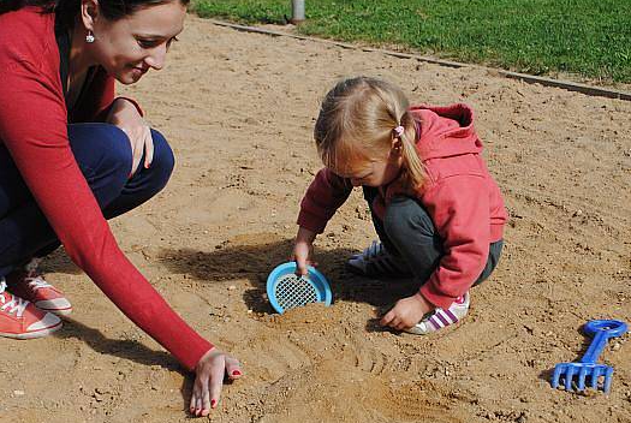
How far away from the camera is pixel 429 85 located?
677cm

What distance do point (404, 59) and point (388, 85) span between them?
4.74m

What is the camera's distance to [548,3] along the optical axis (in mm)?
11585

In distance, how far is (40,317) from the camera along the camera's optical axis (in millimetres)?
3377

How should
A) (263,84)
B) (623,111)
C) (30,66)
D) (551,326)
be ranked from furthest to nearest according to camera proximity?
(263,84) → (623,111) → (551,326) → (30,66)

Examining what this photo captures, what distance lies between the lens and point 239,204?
15.4 feet

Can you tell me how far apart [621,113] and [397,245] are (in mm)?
3122

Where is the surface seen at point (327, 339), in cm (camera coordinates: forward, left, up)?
(329, -4, -42)

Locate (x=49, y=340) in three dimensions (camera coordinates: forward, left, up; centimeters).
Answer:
(333, 87, -42)

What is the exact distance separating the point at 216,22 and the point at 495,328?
7.89 meters

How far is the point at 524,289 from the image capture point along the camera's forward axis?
12.0 feet

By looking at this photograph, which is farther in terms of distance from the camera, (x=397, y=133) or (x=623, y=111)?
(x=623, y=111)

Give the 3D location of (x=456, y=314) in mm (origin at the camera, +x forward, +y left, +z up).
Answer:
(3370, -471, -345)

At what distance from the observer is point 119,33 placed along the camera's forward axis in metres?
2.83

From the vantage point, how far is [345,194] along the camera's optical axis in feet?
11.9

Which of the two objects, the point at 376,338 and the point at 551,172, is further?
the point at 551,172

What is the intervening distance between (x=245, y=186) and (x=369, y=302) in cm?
149

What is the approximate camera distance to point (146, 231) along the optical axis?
4.39 metres

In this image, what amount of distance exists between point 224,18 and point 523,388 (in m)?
8.64

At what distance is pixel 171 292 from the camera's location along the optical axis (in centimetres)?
372

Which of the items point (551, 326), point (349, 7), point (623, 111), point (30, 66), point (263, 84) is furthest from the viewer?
point (349, 7)

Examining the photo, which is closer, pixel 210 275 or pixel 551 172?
pixel 210 275

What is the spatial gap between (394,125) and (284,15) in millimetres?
7948
